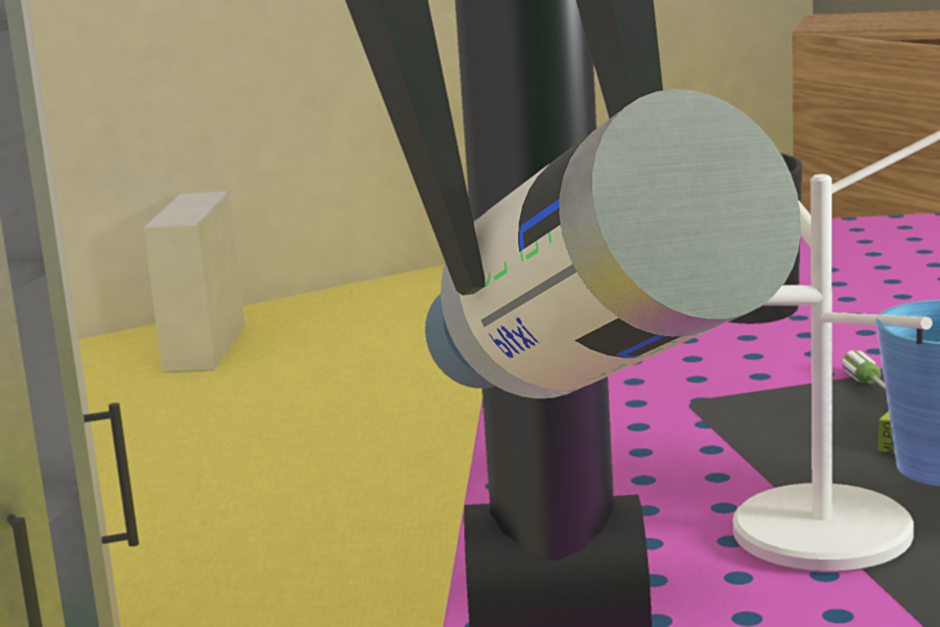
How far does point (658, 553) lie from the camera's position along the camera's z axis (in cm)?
107.4

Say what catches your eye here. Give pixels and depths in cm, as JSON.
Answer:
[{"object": "screwdriver", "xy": [863, 368], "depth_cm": 134.7}]

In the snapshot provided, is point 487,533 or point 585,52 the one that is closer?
point 585,52

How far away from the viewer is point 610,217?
316 millimetres

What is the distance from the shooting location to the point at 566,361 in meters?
0.359

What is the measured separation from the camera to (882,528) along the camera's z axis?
3.457ft

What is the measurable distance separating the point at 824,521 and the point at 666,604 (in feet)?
0.464

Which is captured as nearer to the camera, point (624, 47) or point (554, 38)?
point (624, 47)

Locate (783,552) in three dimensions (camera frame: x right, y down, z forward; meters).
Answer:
(0.206, 0.156, 1.034)

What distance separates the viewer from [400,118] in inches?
14.63

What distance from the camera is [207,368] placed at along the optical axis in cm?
407.0

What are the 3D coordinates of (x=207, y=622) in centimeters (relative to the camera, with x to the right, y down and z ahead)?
(-45.7, 53.8, 274.3)

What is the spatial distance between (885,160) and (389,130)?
3.783 meters

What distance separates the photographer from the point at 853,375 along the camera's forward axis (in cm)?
136.6

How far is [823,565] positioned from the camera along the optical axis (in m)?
1.024

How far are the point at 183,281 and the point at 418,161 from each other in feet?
12.156

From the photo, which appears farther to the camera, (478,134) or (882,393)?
(882,393)

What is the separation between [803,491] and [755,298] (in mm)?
824
